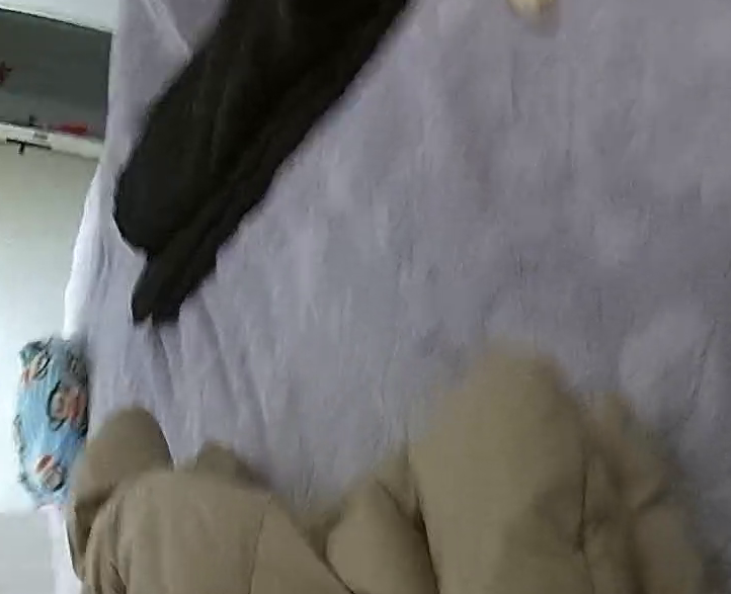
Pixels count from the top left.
1. quick check: pixel x=667, y=113 or pixel x=363, y=1 closer to cam?
Pixel x=667, y=113
2. quick check: pixel x=340, y=161 or pixel x=312, y=487 closer to cam?
Pixel x=312, y=487
3. quick check: pixel x=241, y=94 or pixel x=385, y=74 closer to cam?
Pixel x=385, y=74
4. Quick sanity check: pixel x=722, y=95 more than 400 mm out from the camera? Write 1 for yes and 0 for no.
0
5. What's the length of the vector from pixel x=312, y=487 to pixel x=722, y=95? Roughly is fine.
251 mm
6. Give me the direct distance from pixel x=363, y=1 to pixel x=667, y=113. Roughly is fine.
244 mm
